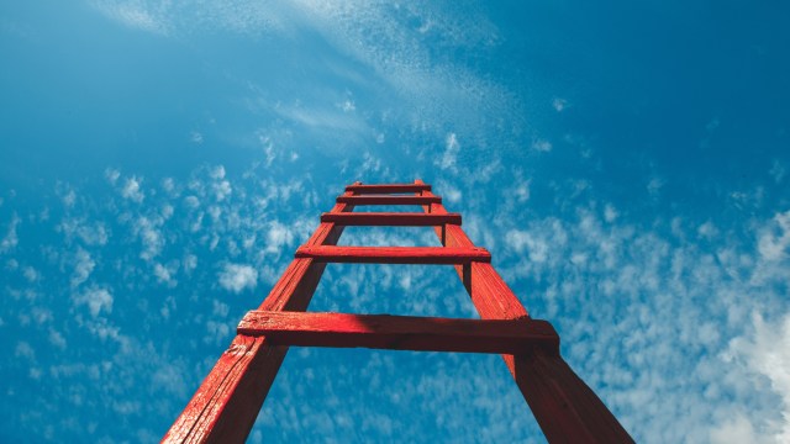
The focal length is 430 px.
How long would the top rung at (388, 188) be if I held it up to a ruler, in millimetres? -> 450 millimetres
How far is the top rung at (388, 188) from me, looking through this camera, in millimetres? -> 2332 millimetres
